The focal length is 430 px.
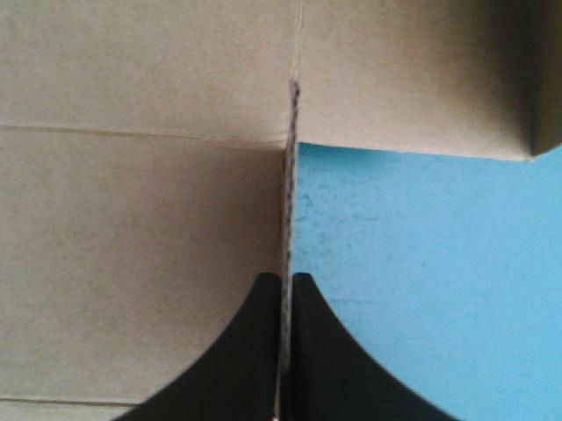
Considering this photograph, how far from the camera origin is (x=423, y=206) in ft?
0.844

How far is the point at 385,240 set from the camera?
25.2 cm

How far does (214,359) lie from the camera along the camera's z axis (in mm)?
77

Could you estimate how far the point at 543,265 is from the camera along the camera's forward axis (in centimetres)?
27.9

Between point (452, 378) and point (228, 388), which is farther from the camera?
point (452, 378)

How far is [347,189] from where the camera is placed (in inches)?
9.64

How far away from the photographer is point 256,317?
92mm

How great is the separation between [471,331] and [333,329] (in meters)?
0.218

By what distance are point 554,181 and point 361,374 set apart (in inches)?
10.17

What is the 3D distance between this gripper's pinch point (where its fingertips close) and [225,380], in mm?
53

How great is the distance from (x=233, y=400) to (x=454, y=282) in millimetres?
232

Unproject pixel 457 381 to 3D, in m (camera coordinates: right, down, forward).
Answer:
(0.109, 0.118, 0.269)

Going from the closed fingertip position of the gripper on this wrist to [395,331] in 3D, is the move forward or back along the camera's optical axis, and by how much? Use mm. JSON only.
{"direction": "forward", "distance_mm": 134}

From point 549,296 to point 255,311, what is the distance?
0.262 meters

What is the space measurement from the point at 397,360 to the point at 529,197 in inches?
5.12

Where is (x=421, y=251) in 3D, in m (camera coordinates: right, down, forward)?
(0.084, 0.036, 0.258)

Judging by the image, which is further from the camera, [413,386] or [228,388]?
[413,386]

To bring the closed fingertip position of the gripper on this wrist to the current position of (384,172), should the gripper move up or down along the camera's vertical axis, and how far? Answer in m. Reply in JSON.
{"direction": "up", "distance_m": 0.042}

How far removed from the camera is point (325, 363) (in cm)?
7.6

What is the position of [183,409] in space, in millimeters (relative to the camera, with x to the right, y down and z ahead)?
(-13, 30, 61)

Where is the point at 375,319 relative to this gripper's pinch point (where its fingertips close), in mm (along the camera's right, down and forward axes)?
(54, 43, 131)

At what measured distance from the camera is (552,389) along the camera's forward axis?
285 mm

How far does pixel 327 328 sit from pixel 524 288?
24.0cm

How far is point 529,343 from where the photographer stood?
0.280 meters
